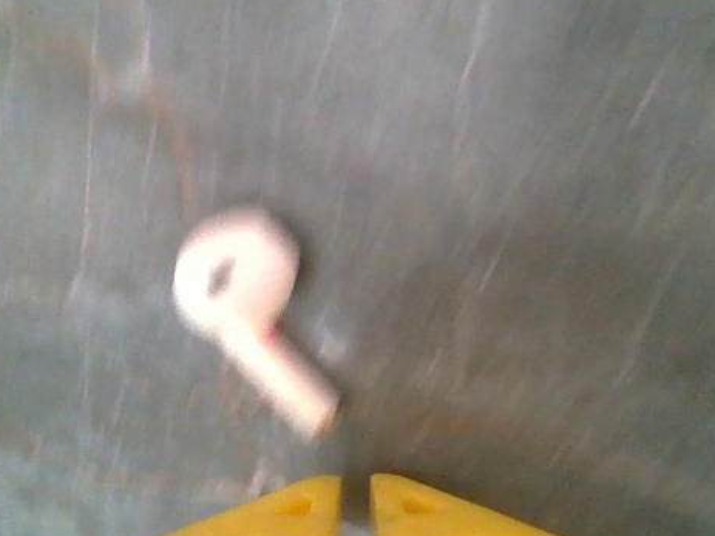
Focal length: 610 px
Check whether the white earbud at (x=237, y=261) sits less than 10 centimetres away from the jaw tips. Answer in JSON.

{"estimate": true}

